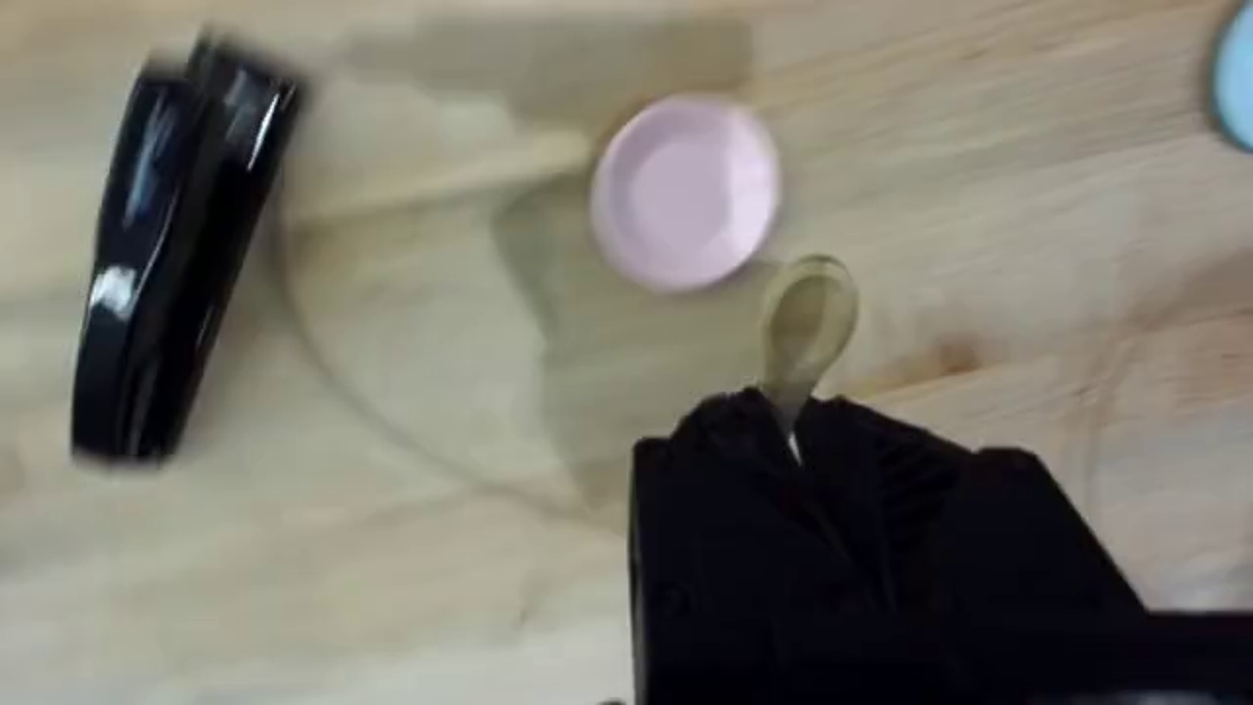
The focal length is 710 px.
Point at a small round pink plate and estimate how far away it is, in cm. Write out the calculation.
Location: (686, 185)
Endpoints: (685, 96), (685, 288)
Size in the image = 288 - 96 = 192 px
Physical size ~ 8.2 cm
Distance = focal length * physical size / size in the image = 710 * 8.2 / 192 = 30.3 cm
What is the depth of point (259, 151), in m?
0.295
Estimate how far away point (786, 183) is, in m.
0.325
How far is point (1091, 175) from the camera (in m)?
0.334
